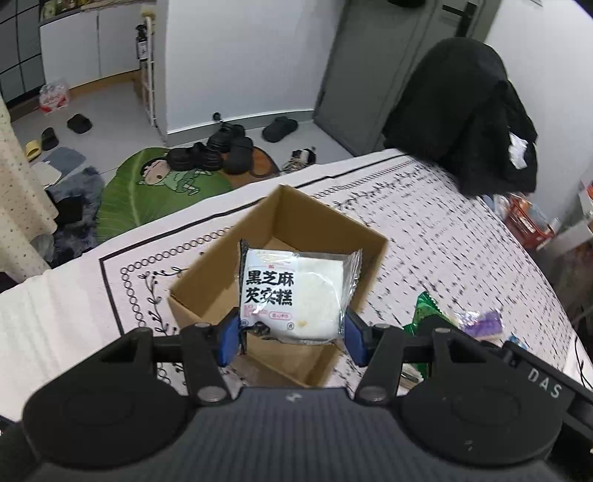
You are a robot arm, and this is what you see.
the point at 171,132 observed depth - 44.4 inches.
the glossy white packet at 297,293 observed depth - 5.1 inches.
the point at 321,94 observed depth - 57.4 inches.
the point at 341,127 observed depth - 56.8 inches.
the point at 150,406 observed depth - 2.0 inches.
the point at 331,97 observed depth - 55.3 inches.
the point at 249,382 z-depth - 10.3 inches.
